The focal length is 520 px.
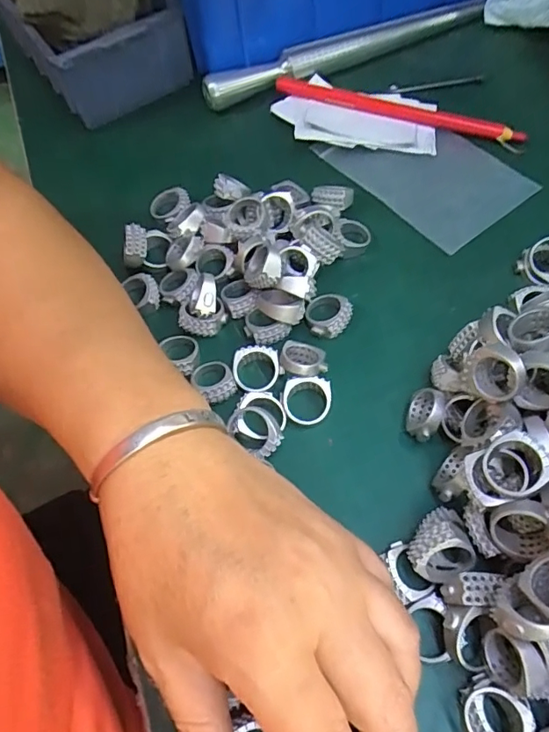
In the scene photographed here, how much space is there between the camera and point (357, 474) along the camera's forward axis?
23.4 cm

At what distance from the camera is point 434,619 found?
0.666 feet

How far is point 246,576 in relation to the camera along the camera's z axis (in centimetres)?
15.3

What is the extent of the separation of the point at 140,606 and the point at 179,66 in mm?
346

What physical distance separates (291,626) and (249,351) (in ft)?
0.456

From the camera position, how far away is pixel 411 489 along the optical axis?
22.8cm

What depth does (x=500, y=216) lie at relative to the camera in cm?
30.0

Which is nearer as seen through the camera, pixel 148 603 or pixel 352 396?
pixel 148 603

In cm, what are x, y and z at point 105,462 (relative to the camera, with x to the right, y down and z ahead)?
(-5.8, 3.3, 17.8)

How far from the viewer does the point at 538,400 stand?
20.5 centimetres

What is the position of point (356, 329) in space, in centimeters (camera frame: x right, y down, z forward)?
(4.3, -1.9, 27.3)

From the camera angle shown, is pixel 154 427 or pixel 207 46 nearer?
pixel 154 427

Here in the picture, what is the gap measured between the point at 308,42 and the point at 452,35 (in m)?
0.112

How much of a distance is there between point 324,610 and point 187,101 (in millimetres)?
348

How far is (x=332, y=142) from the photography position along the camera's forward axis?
1.078 ft

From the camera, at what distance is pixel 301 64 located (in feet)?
1.167

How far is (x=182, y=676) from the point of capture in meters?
0.167

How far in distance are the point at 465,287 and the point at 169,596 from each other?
0.213 metres

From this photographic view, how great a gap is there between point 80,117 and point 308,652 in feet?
1.254

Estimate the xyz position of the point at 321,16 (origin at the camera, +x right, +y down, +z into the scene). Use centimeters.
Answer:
(3.1, -22.8, 34.2)

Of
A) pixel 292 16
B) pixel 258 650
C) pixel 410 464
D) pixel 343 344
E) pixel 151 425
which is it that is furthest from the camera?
pixel 292 16

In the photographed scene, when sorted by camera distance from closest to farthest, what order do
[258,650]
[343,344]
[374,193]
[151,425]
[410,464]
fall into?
[258,650] < [151,425] < [410,464] < [343,344] < [374,193]

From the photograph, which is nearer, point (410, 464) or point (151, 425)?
point (151, 425)
